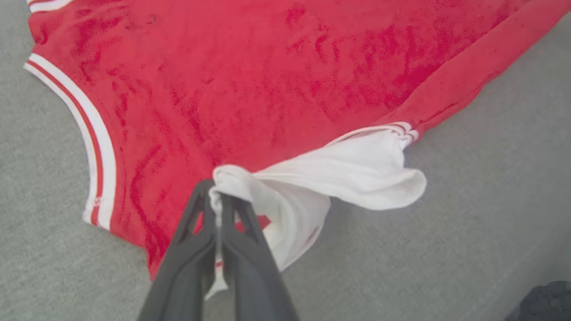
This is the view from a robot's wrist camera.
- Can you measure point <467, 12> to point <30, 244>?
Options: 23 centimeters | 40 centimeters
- 40 centimeters
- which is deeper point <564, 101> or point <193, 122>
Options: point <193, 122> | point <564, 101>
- point <564, 101>
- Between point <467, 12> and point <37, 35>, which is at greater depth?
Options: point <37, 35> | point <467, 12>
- point <467, 12>
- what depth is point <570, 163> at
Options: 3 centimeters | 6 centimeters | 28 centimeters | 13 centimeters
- 28 centimeters
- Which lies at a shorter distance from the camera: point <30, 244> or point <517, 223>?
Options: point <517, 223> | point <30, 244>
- point <30, 244>
